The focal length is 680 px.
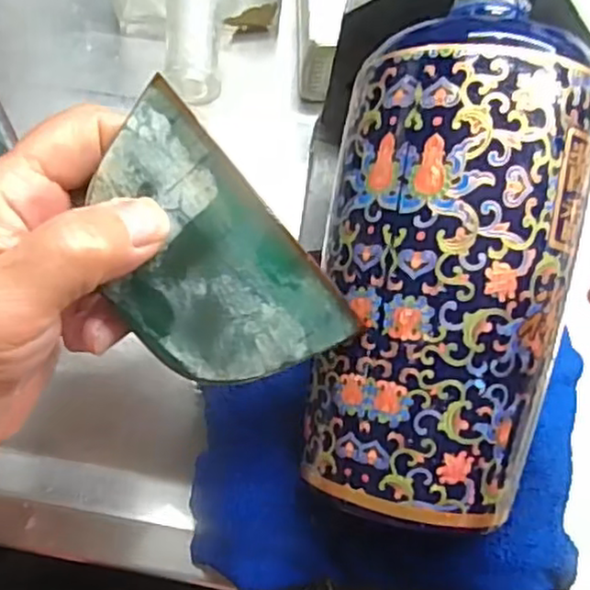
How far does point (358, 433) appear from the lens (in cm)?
22.4

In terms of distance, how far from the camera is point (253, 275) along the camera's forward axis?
0.707 feet

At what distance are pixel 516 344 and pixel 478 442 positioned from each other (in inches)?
1.29

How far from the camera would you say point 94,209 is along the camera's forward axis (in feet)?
0.636

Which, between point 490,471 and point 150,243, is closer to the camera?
point 150,243

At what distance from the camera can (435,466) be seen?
0.713 feet

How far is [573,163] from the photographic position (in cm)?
22.6

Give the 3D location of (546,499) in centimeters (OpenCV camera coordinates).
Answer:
(9.9, 8.2, 27.6)

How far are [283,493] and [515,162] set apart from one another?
5.50 inches

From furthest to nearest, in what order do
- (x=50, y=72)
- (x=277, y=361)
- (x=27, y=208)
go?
(x=50, y=72)
(x=277, y=361)
(x=27, y=208)

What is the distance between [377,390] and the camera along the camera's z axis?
22.1 centimetres

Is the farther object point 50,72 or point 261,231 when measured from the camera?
point 50,72

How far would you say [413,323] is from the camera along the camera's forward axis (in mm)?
217

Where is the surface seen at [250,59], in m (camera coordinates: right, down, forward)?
(-0.026, -0.131, 0.394)

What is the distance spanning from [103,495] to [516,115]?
23.6 cm

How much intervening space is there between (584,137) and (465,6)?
0.067 m

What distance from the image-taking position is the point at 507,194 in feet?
0.711

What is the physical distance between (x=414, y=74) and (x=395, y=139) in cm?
2.0

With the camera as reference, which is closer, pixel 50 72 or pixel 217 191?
pixel 217 191

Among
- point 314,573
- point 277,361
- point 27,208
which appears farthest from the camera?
point 314,573

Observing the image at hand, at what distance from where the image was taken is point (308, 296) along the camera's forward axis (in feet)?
0.719

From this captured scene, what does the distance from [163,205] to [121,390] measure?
14.7 cm

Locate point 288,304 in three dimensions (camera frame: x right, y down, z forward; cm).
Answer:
(-0.2, 0.3, 21.8)
